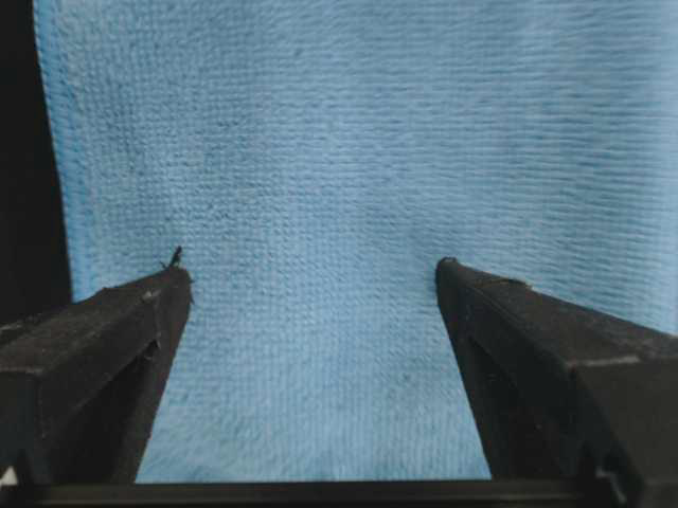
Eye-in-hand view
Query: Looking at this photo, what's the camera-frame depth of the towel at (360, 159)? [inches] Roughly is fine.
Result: 6 inches
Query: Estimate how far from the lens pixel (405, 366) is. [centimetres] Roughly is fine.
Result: 17 centimetres
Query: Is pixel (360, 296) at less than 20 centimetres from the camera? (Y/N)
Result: Y
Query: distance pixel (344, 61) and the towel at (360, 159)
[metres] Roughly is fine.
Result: 0.02 metres
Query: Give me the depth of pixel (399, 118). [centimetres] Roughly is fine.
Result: 16 centimetres
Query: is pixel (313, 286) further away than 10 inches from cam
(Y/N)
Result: N
